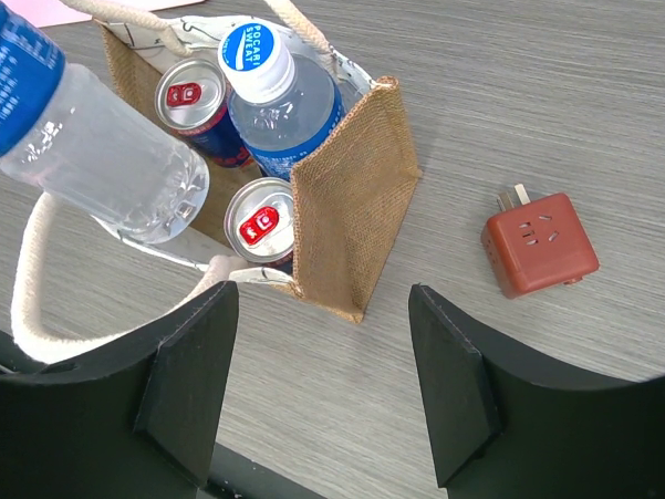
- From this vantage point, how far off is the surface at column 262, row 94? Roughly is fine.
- 197 millimetres
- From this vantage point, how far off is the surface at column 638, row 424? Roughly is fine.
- 44 millimetres
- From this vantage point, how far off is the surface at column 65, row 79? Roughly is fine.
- 189 millimetres
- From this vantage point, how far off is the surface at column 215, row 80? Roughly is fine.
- 278 millimetres
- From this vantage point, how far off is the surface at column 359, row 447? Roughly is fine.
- 341 millimetres
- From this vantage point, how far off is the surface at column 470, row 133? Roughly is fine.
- 368 millimetres
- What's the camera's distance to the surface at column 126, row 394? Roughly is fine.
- 69 millimetres
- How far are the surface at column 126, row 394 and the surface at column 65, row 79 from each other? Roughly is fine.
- 177 millimetres
